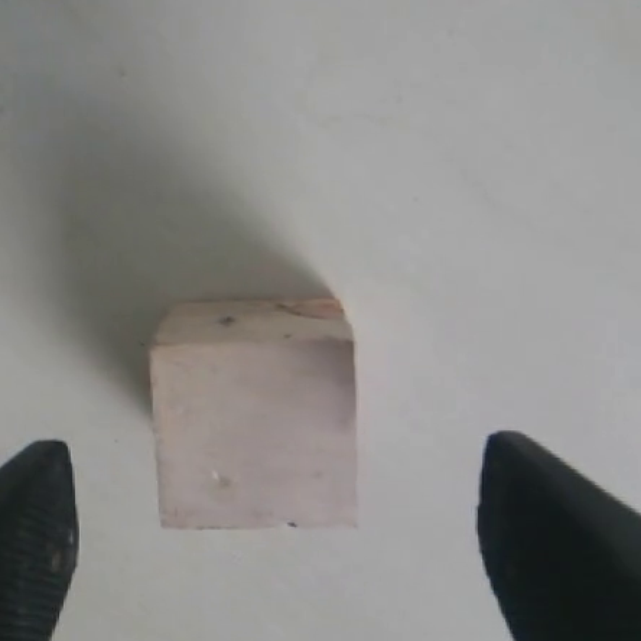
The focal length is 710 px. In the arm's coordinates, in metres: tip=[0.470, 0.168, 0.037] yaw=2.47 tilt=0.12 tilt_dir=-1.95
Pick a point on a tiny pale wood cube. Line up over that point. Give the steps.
Tiny pale wood cube: at (253, 377)
Where the gripper would land: (279, 440)
Error right in the image ≈ -0.005 m
Error up in the image ≈ 0.013 m
Image right, in the arm's axes = (cos(yaw), sin(yaw)) = (cos(2.47), sin(2.47)) = (-0.783, 0.622)
Image up, in the arm's axes = (-sin(yaw), cos(yaw)) = (-0.622, -0.783)
Move = error right · image right + error up · image up = -0.005 · (-0.783, 0.622) + 0.013 · (-0.622, -0.783) = (-0.004, -0.013) m
Target = tip + move = (0.470, 0.168) + (-0.004, -0.013) = (0.466, 0.155) m
Distance to move = √((-0.004)² + (-0.013)²) = 0.014 m
Lined up to begin with (within 0.02 m)? 0.014 < 0.02, so yes
